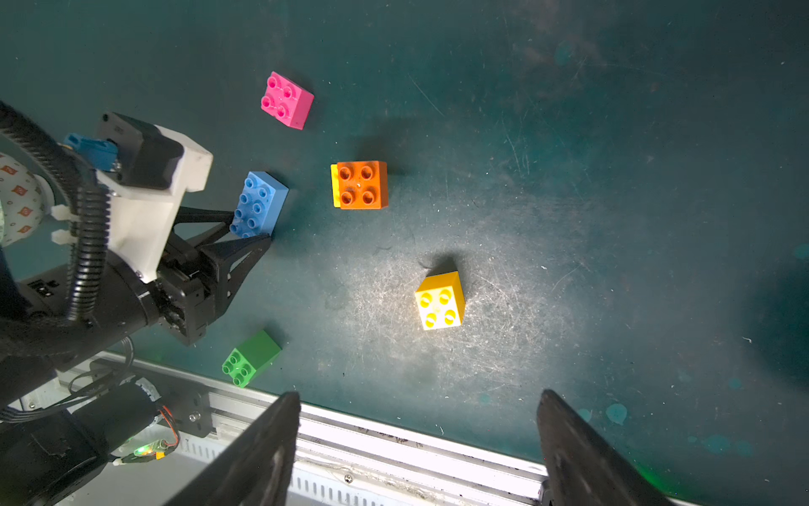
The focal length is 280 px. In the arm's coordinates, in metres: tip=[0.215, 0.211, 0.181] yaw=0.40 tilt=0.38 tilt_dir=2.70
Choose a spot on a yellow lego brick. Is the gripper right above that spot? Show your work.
Yellow lego brick: at (439, 294)
Spot straight below the gripper: (459, 277)
Error right in the image: about -0.013 m
Error up in the image: about -0.006 m
Image right, in the arm's axes = (cos(yaw), sin(yaw)) = (cos(0.40), sin(0.40)) = (0.921, 0.389)
Image up, in the arm's axes = (-sin(yaw), cos(yaw)) = (-0.389, 0.921)
Move = error right * image right + error up * image up = -0.013 * (0.921, 0.389) + (-0.006) * (-0.389, 0.921) = (-0.010, -0.011) m
Target = tip + move = (0.215, 0.211) + (-0.010, -0.011) = (0.205, 0.200) m
Length of the move = sqrt((-0.010)^2 + (-0.011)^2) = 0.015 m
Lined up (within 0.02 m)? 0.015 < 0.02, so yes
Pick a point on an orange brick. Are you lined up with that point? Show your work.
Orange brick: at (360, 181)
Spot straight below the gripper: (459, 277)
Error right in the image: about -0.069 m
Error up in the image: about 0.074 m
Image right, in the arm's axes = (cos(yaw), sin(yaw)) = (cos(0.40), sin(0.40)) = (0.921, 0.389)
Image up, in the arm's axes = (-sin(yaw), cos(yaw)) = (-0.389, 0.921)
Move = error right * image right + error up * image up = -0.069 * (0.921, 0.389) + 0.074 * (-0.389, 0.921) = (-0.092, 0.041) m
Target = tip + move = (0.215, 0.211) + (-0.092, 0.041) = (0.123, 0.252) m
Length of the move = sqrt((-0.092)^2 + 0.041^2) = 0.101 m
Lined up (within 0.02 m)? 0.101 >= 0.02, so no
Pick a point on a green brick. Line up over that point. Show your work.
Green brick: at (257, 352)
Spot straight below the gripper: (459, 277)
Error right in the image: about -0.214 m
Error up in the image: about -0.093 m
Image right, in the arm's axes = (cos(yaw), sin(yaw)) = (cos(0.40), sin(0.40)) = (0.921, 0.389)
Image up, in the arm's axes = (-sin(yaw), cos(yaw)) = (-0.389, 0.921)
Move = error right * image right + error up * image up = -0.214 * (0.921, 0.389) + (-0.093) * (-0.389, 0.921) = (-0.161, -0.169) m
Target = tip + move = (0.215, 0.211) + (-0.161, -0.169) = (0.054, 0.042) m
Length of the move = sqrt((-0.161)^2 + (-0.169)^2) = 0.233 m
Lined up to begin with (within 0.02 m)? 0.233 >= 0.02, so no
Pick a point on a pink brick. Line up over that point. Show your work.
Pink brick: at (285, 100)
Spot straight below the gripper: (459, 277)
Error right in the image: about -0.156 m
Error up in the image: about 0.141 m
Image right, in the arm's axes = (cos(yaw), sin(yaw)) = (cos(0.40), sin(0.40)) = (0.921, 0.389)
Image up, in the arm's axes = (-sin(yaw), cos(yaw)) = (-0.389, 0.921)
Move = error right * image right + error up * image up = -0.156 * (0.921, 0.389) + 0.141 * (-0.389, 0.921) = (-0.199, 0.069) m
Target = tip + move = (0.215, 0.211) + (-0.199, 0.069) = (0.016, 0.280) m
Length of the move = sqrt((-0.199)^2 + 0.069^2) = 0.211 m
Lined up to begin with (within 0.02 m)? 0.211 >= 0.02, so no
